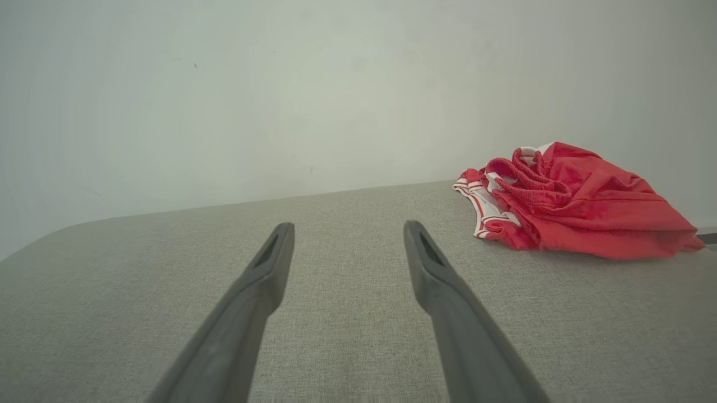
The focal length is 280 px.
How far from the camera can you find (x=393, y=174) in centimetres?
63.6

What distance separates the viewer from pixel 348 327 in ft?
0.764

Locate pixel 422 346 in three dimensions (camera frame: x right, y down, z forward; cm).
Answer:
(5.2, 11.4, 21.2)

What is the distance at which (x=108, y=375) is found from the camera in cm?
22.2

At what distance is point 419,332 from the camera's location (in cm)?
22.2

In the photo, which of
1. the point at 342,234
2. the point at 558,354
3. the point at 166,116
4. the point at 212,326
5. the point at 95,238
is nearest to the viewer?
the point at 212,326

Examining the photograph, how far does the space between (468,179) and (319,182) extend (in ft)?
1.151

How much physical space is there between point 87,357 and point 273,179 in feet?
1.518

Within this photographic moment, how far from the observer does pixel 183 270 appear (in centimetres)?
32.4

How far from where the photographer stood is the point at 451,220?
1.155 feet

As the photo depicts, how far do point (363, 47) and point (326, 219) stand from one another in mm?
354

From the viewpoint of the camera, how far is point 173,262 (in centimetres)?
34.1

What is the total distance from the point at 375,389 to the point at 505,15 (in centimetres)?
62.1

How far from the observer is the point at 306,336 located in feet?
0.756

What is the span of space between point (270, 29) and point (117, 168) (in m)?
0.511

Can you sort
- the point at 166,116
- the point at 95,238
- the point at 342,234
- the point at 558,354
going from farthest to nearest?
1. the point at 166,116
2. the point at 95,238
3. the point at 342,234
4. the point at 558,354

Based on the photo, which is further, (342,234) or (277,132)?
(277,132)

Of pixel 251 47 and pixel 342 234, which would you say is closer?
pixel 342 234

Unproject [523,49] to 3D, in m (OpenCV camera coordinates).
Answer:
(0.321, -0.288, 0.516)

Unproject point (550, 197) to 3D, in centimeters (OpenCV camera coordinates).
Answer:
(19.4, -0.2, 27.0)

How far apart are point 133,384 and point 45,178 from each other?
0.822 metres

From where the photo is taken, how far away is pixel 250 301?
75mm

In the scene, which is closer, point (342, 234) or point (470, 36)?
point (342, 234)
